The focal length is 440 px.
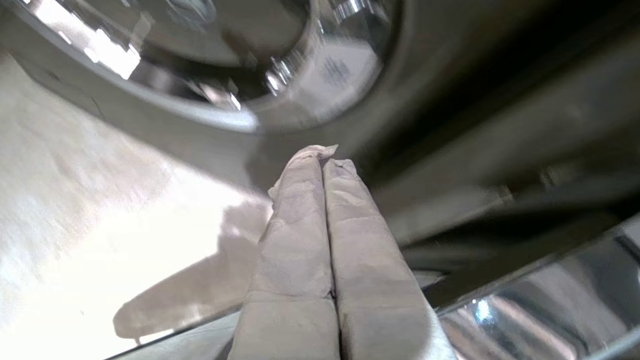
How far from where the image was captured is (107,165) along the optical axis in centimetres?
87.7

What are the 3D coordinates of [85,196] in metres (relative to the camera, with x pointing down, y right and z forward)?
(0.032, -0.472, 0.857)

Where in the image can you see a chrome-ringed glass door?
[198,27]

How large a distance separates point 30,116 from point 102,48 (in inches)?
17.24

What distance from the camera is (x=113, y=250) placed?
0.85 meters

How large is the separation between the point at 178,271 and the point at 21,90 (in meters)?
0.49

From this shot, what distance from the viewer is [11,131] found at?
847 mm

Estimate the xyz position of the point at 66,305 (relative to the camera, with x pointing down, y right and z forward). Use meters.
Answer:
(0.241, -0.489, 0.810)

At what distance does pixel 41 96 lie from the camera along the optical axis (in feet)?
2.86

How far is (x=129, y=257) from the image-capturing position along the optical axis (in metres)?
0.85

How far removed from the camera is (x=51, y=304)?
805mm

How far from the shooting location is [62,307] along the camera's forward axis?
0.81m

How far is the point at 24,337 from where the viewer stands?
783 millimetres

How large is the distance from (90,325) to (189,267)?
0.21 m

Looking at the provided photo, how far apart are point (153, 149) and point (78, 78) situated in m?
0.23
